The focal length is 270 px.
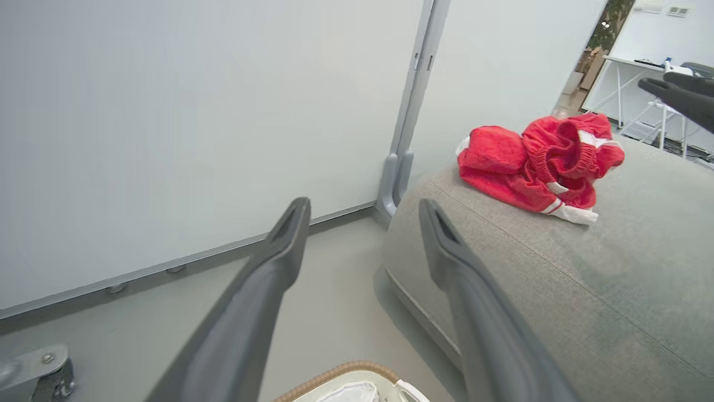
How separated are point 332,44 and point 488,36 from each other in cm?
50.2

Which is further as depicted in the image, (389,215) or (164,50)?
(389,215)

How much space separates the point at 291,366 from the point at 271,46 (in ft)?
1.852

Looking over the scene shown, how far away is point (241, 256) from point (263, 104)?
0.387 meters

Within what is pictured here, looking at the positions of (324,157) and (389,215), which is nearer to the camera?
(324,157)

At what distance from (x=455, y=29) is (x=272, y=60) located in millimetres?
478

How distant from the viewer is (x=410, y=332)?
57.5 centimetres

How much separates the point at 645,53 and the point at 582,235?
138.82 inches

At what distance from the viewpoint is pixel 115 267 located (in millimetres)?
479

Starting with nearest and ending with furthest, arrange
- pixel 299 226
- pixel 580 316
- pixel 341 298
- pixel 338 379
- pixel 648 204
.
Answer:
pixel 299 226, pixel 580 316, pixel 338 379, pixel 648 204, pixel 341 298

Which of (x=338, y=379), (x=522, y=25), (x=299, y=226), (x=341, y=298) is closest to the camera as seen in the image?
(x=299, y=226)

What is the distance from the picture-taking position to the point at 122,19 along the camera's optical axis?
1.070ft

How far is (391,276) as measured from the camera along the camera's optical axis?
55.2cm

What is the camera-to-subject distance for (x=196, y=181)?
49.1 cm

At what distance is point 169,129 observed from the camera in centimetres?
42.3

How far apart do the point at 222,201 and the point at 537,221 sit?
55.3cm

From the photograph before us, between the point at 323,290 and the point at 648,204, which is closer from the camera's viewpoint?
the point at 648,204

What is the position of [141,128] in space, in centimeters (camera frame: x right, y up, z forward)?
(-32.8, 9.6, 40.0)

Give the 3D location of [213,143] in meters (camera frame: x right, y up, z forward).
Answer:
(-0.255, 0.086, 0.475)

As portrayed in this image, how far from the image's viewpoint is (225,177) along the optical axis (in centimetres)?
52.1

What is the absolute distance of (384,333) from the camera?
565mm

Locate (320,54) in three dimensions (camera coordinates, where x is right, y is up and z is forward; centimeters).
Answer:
(-7.0, 25.9, 50.8)

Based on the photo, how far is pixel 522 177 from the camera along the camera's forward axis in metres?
0.401
